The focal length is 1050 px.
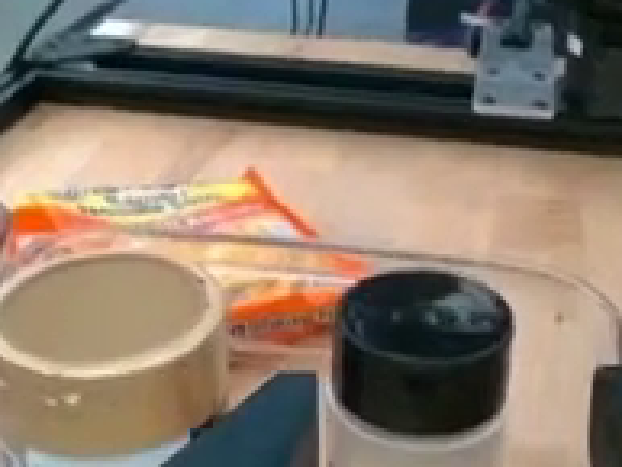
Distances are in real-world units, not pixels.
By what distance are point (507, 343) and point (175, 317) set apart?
0.274ft

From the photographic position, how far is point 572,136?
2.023ft

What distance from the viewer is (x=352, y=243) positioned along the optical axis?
519mm

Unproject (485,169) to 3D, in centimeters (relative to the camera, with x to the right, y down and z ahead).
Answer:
(10.0, -3.7, 59.8)

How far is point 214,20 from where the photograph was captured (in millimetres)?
3459

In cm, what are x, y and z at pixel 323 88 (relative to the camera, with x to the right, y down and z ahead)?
(0.9, -9.2, 66.4)

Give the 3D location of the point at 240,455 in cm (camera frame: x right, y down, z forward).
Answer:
(-0.6, 1.8, 8.4)

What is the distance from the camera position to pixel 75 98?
671 millimetres

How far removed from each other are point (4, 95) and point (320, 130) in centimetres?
19.4

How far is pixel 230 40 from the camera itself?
0.775 metres

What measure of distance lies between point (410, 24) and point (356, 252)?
2.902 m

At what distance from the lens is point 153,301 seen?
0.271 m

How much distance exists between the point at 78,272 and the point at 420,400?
0.095 metres

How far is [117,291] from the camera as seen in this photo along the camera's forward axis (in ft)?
0.894

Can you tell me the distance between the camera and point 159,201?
46.4 centimetres

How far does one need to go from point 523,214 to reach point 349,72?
0.624 ft

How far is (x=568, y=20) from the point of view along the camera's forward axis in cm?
61.8
